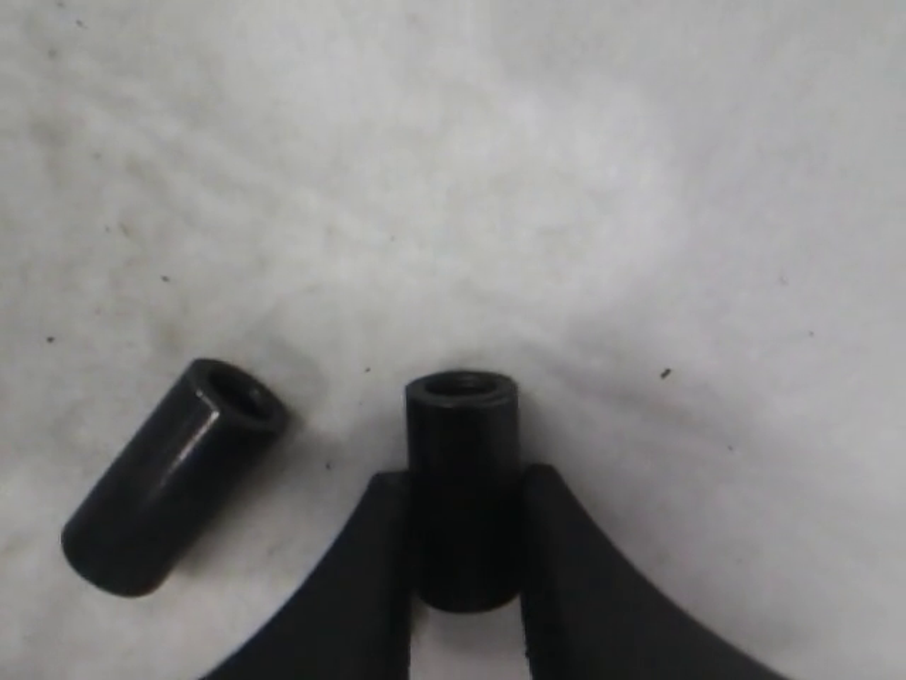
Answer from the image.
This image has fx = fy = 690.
<question>Determine the physical width of the sleeve.</question>
<answer>Looks like 0.6 in.</answer>
<question>What's the end-to-end length of the sleeve?</question>
<answer>Looks like 1.5 in.</answer>
<question>At what distance from the camera does the sleeve appear?</question>
<answer>I'd estimate 4.1 in.</answer>
